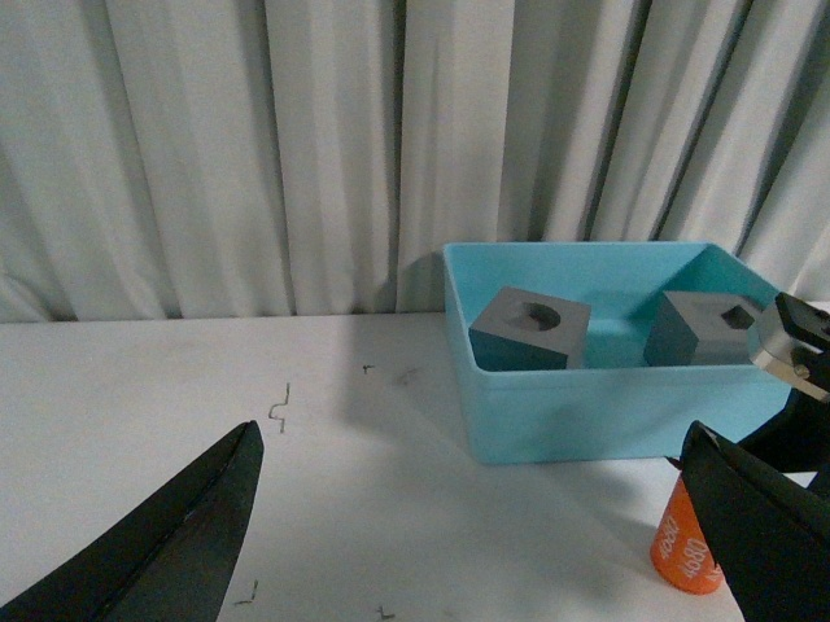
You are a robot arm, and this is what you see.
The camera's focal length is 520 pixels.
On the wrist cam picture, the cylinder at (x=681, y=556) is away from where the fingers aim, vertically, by 22.3 cm down.
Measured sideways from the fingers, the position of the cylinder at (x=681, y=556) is 16.0 cm right.
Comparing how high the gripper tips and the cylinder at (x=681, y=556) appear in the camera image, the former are higher.
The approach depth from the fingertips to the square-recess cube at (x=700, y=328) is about 31.7 cm.
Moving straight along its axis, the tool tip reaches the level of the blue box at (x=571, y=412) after 22.9 cm.
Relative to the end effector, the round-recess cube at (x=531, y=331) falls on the right.
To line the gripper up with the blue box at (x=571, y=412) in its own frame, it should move 11.1 cm right and 19.1 cm down.
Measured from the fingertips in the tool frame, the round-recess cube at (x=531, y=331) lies 9.4 cm right, 16.7 cm down and 31.0 cm forward.
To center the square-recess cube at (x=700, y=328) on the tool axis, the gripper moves 24.8 cm right and 16.9 cm down.
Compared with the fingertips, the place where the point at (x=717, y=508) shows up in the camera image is lower.
